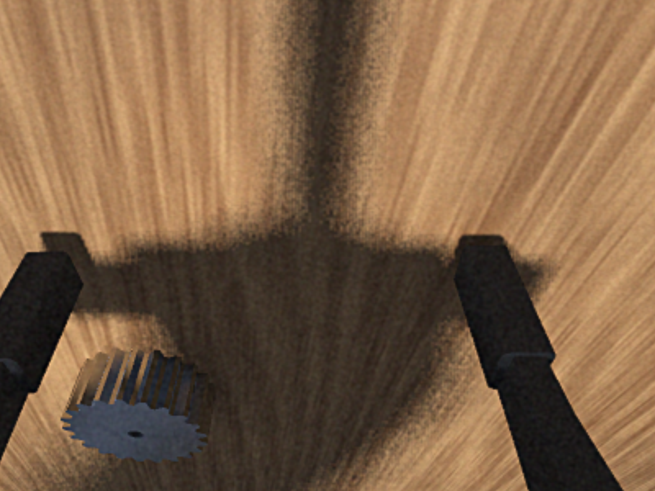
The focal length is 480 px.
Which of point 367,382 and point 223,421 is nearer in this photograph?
point 367,382

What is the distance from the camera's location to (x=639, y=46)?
9.2 centimetres

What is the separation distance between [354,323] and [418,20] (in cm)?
9.1

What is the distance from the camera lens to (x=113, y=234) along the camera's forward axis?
0.124 m

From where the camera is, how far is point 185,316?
0.488 ft

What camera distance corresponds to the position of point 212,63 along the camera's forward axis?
92 mm

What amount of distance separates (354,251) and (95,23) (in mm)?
78

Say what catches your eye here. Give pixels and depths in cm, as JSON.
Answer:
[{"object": "gear", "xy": [141, 406], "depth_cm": 15.0}]

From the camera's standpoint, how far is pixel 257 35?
0.088m

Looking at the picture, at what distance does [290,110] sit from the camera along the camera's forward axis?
0.326ft

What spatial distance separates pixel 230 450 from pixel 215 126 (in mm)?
172

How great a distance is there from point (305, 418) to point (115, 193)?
12.6 centimetres

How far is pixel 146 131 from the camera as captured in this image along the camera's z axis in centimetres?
10.2

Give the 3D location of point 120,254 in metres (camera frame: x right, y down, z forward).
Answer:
(-0.057, 0.002, 0.129)

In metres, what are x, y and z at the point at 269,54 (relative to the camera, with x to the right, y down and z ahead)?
(-0.011, -0.037, 0.091)

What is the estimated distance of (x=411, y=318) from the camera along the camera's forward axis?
15.0 centimetres
